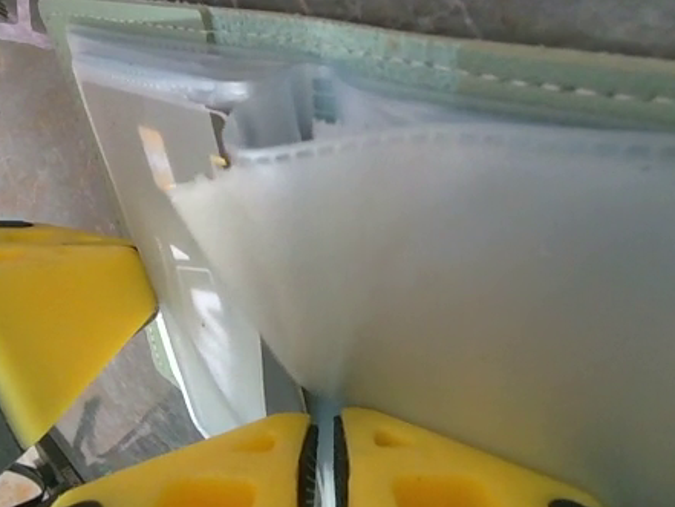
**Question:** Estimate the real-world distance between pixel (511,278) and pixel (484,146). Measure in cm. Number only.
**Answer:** 1.4

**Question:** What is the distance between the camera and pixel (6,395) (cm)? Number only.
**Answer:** 10.7

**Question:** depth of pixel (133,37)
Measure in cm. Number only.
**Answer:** 10.0

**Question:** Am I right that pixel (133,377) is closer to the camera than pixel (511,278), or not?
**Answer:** No

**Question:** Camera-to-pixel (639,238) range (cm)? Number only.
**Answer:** 5.4

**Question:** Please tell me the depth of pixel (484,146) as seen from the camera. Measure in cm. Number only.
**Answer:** 6.0

